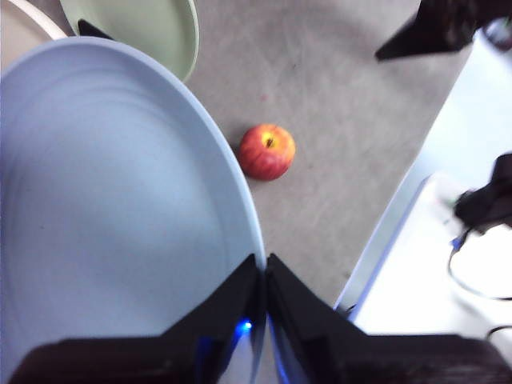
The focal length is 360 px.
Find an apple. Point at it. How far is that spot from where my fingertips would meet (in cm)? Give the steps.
Where the fingertips would meet: pixel (264, 279), depth ≈ 12.3 cm
Apple: pixel (267, 146), depth ≈ 46.4 cm
Forward = object depth − fingertip depth = 46.4 − 12.3 = 34.1 cm
Right of the fingertips ≈ 0.6 cm
Down from the fingertips ≈ -8.9 cm
Straight-line distance = √(forward² + right² + down²) = √(34.1² + 0.6² + (-8.9)²) = 35.2 cm
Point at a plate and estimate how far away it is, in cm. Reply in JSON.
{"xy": [129, 214], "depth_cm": 16.7}
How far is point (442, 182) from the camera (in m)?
0.58
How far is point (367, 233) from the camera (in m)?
0.52
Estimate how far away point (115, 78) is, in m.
0.15
